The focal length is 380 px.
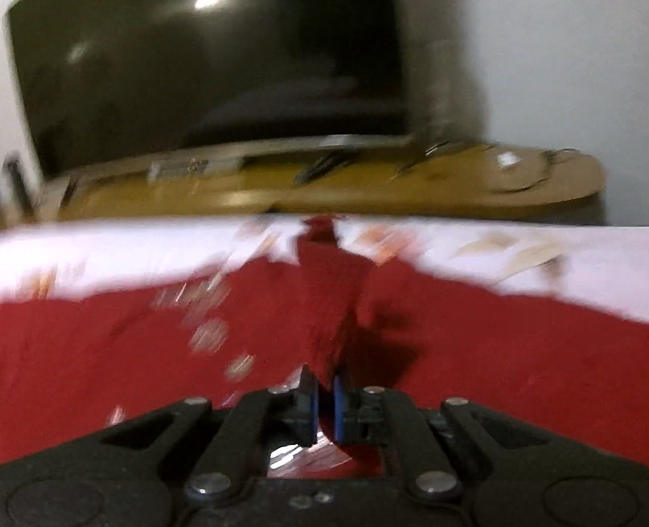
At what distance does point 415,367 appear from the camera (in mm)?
220

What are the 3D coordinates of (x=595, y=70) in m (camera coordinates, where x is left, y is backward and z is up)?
(-0.738, -0.763, 0.547)

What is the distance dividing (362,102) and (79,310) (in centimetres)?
66.3

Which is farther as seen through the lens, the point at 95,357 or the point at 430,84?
the point at 430,84

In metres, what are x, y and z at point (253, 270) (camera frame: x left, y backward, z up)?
(0.063, -0.339, -0.006)

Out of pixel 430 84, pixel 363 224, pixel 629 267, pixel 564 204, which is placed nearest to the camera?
pixel 629 267

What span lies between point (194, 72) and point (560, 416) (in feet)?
3.023

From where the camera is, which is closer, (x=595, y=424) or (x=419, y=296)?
(x=595, y=424)

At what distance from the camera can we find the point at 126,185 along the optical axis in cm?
100.2

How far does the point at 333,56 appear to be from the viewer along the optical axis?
0.714 meters

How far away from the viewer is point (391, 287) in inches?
11.44

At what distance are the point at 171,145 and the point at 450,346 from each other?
0.893 m

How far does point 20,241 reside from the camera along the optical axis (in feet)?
1.632

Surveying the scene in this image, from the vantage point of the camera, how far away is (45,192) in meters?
1.102

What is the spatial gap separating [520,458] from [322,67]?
809 millimetres

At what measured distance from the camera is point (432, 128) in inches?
33.81

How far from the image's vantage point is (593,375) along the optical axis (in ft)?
0.620

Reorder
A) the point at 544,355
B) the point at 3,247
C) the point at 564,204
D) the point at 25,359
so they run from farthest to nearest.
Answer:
the point at 564,204
the point at 3,247
the point at 25,359
the point at 544,355

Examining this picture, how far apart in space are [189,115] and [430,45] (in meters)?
0.586

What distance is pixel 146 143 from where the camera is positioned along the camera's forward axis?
91.2cm

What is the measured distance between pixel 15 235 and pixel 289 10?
0.686 meters

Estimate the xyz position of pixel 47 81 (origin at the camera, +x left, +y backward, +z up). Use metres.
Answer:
(0.841, -0.851, 0.574)

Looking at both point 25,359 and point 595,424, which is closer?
point 595,424
